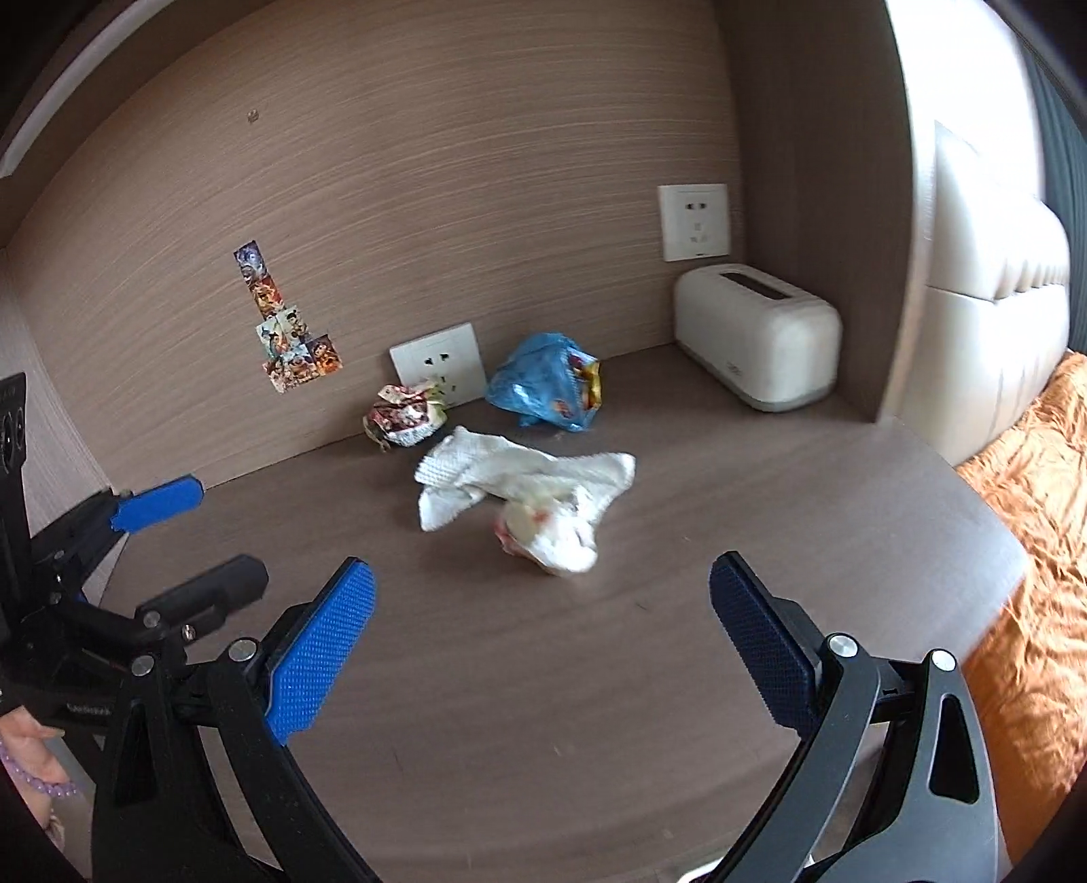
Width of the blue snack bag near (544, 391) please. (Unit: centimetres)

8.9 centimetres

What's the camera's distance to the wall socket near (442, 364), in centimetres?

40.6 centimetres

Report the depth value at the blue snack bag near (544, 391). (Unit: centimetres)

33.8 centimetres

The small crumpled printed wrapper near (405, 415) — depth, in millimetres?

366 millimetres

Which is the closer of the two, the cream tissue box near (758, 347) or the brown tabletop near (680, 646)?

The brown tabletop

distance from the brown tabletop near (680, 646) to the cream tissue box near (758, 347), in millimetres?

240 millimetres

